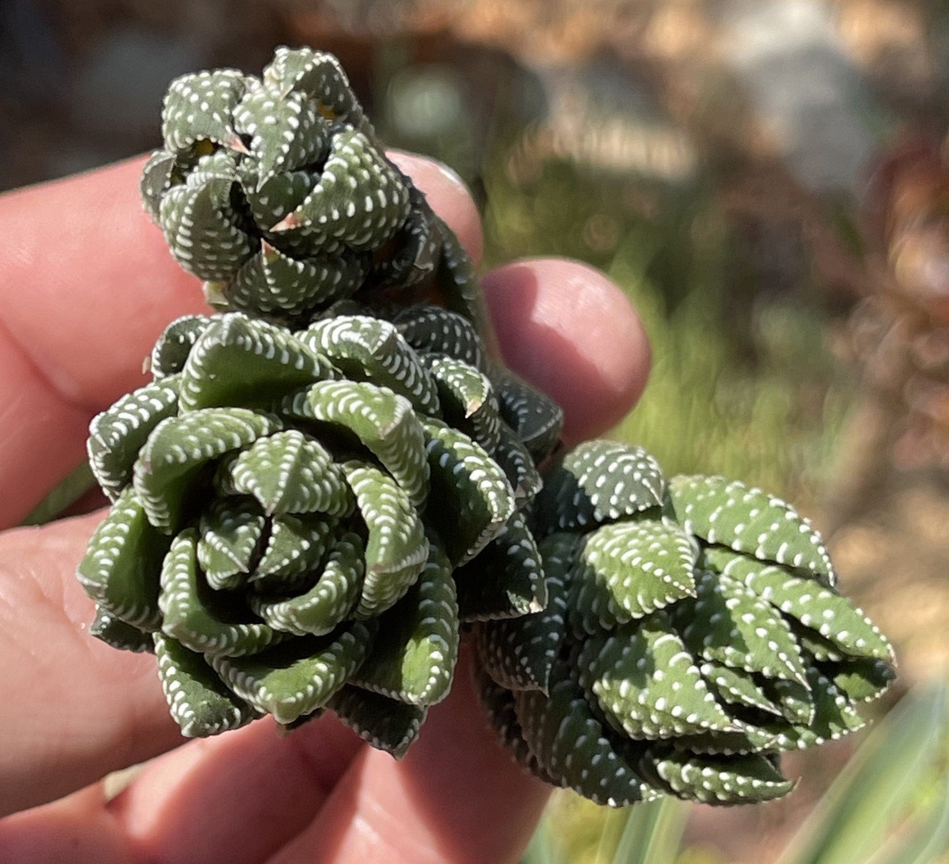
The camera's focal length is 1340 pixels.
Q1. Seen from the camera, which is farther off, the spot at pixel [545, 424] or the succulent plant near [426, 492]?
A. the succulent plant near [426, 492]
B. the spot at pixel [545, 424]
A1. B.

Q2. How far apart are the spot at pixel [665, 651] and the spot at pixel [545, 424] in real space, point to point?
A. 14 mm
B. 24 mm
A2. B.

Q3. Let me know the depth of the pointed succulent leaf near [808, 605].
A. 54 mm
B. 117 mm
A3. B.

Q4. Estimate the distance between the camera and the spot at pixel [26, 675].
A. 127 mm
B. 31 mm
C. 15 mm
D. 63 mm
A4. A.

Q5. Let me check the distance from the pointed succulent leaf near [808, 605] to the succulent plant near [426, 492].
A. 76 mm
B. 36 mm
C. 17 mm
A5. B.

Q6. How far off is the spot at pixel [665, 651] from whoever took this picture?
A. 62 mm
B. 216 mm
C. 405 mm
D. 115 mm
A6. D.

